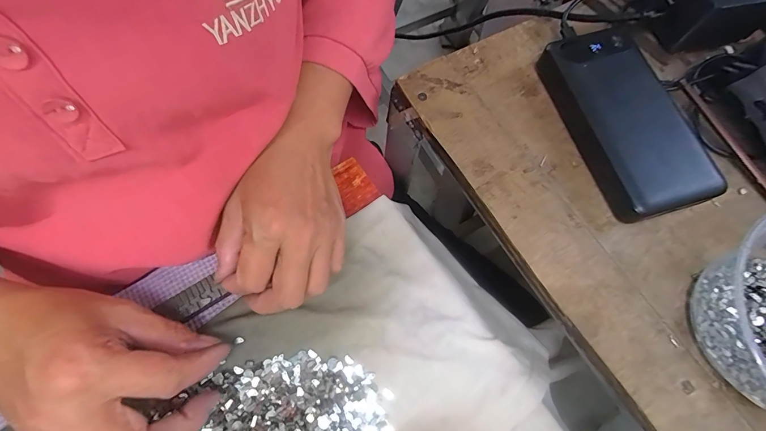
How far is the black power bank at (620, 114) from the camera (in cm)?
27.2
